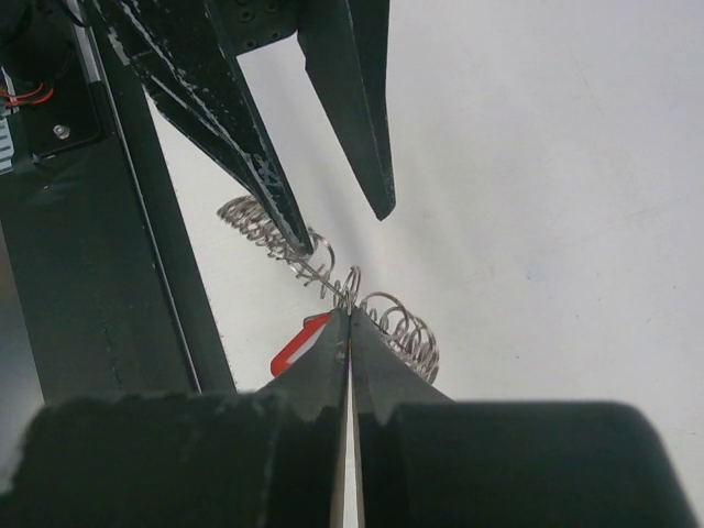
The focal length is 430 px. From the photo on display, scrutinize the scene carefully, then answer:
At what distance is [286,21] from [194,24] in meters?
0.062

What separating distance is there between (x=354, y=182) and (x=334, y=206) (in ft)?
0.105

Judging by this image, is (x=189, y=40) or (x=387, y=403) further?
(x=189, y=40)

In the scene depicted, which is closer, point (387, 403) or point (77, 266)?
point (387, 403)

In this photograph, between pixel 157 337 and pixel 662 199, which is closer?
pixel 157 337

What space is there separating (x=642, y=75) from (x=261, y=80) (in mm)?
410

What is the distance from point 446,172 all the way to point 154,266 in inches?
11.84

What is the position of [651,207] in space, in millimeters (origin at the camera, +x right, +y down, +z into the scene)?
(307, -64, 437)

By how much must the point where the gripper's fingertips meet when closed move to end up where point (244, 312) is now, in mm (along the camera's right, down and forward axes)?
(-101, 23, 256)

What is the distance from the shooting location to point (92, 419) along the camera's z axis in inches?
1.28

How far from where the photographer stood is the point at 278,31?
0.511 feet

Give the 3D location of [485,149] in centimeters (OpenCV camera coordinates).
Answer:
(13.6, -12.4, 44.0)

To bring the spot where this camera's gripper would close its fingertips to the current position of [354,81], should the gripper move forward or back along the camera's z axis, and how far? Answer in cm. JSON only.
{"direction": "back", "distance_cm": 2.0}

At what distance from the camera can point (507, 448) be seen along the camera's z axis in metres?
0.031

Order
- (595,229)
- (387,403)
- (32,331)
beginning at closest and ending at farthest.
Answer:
(387,403), (32,331), (595,229)

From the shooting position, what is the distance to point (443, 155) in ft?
1.434

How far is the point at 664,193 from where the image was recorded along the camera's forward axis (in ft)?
1.442

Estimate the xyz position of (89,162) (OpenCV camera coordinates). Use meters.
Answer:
(-0.260, -0.106, 0.419)

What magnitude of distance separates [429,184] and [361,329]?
33.4 cm

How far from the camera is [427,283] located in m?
0.416

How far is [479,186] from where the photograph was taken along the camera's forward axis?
0.433 m

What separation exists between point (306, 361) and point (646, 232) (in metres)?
0.459

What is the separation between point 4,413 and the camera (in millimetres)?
383

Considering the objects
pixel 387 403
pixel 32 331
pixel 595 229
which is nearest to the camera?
pixel 387 403

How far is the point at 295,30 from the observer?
0.159 m

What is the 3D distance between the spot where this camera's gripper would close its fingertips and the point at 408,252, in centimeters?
27.8

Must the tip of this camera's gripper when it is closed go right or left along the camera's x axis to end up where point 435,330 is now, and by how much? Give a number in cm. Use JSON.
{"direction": "right", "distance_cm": 7.9}
